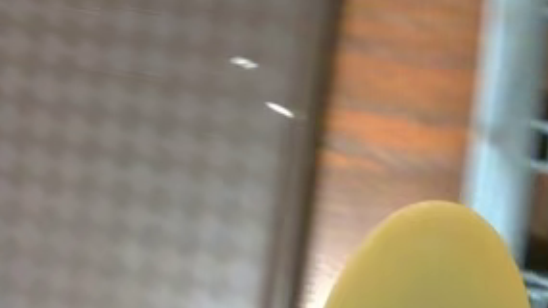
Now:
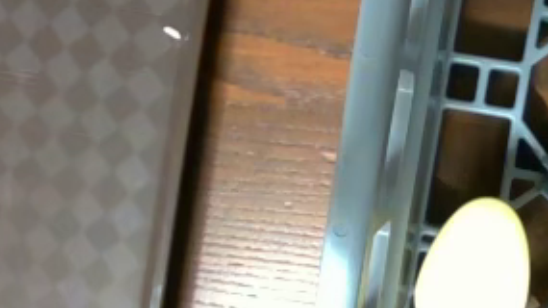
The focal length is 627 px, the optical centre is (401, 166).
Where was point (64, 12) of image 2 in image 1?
[181, 94]
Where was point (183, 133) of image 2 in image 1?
[292, 197]
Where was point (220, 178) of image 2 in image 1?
[325, 237]
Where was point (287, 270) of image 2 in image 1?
out of view
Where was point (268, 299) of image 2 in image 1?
out of view
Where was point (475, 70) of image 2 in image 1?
out of view
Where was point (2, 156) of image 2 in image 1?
[128, 223]
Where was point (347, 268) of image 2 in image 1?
out of view
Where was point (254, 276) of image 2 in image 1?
out of view
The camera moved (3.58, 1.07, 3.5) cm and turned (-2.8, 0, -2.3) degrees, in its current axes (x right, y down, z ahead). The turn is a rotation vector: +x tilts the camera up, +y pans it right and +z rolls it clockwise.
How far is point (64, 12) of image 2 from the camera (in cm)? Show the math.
Match in image 1: (181, 94)
Lens distortion: small
Corrected for the turn = (181, 94) rotated by (2.8, 0, 2.3) degrees = (183, 54)
Parallax in x = 183 - 64 = 119 px
Pixels from centre = 183 - 401 = -218 px
Depth = (focal length * move right - pixels from centre * move ahead) / parallax = (627 * 3.58 - (-218) * 3.5) / 119 = (2244.66 - (-763)) / 119 = 3007.66 / 119 = 25.3 cm
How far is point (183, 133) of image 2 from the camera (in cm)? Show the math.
Match in image 1: (292, 197)
Lens distortion: small
Corrected for the turn = (292, 197) rotated by (2.8, 0, 2.3) degrees = (292, 162)
Parallax in x = 292 - 183 = 109 px
Pixels from centre = 292 - 401 = -109 px
Depth = (focal length * move right - pixels from centre * move ahead) / parallax = (627 * 3.58 - (-109) * 3.5) / 109 = (2244.66 - (-381.5)) / 109 = 2626.16 / 109 = 24.1 cm
